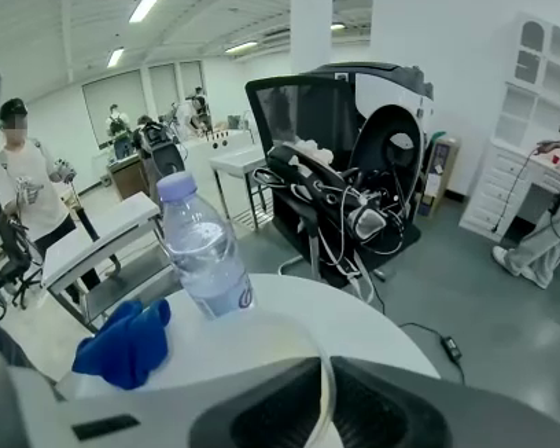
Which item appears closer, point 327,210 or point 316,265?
point 327,210

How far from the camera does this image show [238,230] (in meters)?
1.773

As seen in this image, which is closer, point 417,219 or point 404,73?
point 404,73

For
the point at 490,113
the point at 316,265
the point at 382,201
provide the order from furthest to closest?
the point at 490,113 > the point at 382,201 > the point at 316,265

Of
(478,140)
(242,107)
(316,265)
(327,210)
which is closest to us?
(327,210)

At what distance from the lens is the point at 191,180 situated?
0.573 feet

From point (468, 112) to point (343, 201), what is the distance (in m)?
1.922

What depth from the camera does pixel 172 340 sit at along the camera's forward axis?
0.820ft

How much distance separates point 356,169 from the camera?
2.202 feet

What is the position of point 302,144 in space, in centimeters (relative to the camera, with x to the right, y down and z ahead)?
(5.8, -22.4, 57.5)

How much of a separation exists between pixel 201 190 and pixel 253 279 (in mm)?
3030

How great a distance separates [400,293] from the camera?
96.3cm

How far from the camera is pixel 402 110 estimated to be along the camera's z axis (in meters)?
0.596

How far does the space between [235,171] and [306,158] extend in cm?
98.7

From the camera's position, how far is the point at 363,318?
0.237 meters

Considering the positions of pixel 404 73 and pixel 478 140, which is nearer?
pixel 404 73

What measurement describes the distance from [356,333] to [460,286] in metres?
1.219

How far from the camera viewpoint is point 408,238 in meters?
0.696

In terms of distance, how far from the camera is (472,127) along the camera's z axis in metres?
1.302

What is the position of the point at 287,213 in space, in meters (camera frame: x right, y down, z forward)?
(0.030, -0.042, 0.843)

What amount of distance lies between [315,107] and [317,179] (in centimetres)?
46.8

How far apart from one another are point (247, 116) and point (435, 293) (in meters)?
5.695

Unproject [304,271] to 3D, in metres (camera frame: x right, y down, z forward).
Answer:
(0.139, 0.282, 1.205)
